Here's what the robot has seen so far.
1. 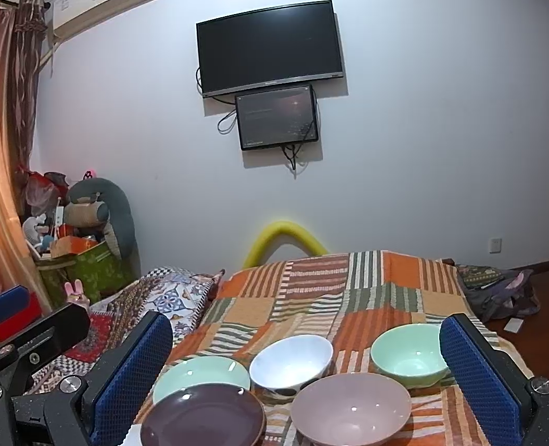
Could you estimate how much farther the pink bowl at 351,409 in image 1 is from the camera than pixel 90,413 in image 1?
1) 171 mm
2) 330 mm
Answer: 2
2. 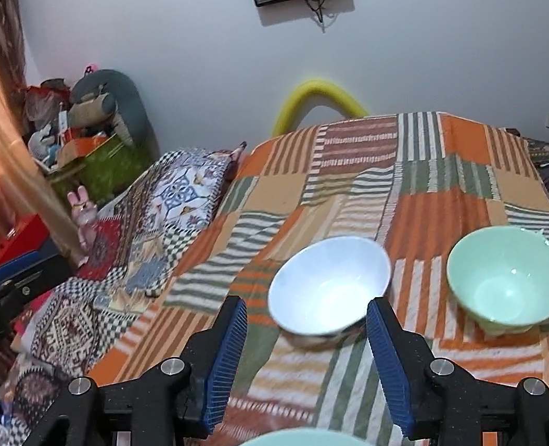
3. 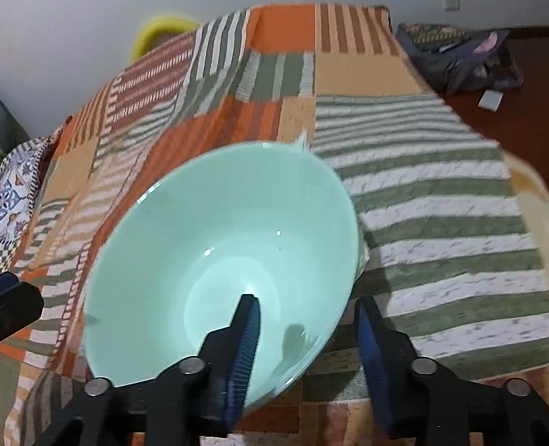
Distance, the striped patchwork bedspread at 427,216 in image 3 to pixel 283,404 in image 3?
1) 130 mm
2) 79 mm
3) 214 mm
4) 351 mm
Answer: 1
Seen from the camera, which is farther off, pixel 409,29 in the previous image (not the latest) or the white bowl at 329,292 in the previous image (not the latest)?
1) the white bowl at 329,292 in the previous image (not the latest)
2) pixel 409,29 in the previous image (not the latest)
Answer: 2
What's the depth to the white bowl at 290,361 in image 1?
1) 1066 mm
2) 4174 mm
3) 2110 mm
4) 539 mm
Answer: 4
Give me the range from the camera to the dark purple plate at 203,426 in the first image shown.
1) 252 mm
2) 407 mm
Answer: 2
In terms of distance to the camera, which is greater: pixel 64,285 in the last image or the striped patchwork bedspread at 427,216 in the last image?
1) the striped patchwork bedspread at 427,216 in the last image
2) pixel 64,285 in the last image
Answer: 2
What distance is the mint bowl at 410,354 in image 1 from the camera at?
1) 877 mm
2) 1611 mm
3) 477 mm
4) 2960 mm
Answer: 3
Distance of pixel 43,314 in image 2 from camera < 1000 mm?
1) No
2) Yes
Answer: 2
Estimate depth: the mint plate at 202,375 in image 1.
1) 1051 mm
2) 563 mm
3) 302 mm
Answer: 2
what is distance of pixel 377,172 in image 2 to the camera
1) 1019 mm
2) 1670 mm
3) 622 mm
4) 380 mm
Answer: 3
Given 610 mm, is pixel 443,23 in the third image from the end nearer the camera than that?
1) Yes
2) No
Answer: 2
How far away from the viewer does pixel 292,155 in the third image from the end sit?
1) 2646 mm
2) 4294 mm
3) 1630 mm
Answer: 3
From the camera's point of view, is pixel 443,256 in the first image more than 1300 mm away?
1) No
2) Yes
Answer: 2
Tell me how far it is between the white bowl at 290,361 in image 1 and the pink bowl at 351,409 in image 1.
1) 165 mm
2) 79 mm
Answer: 1
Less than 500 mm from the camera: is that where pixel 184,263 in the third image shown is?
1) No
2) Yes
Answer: 2
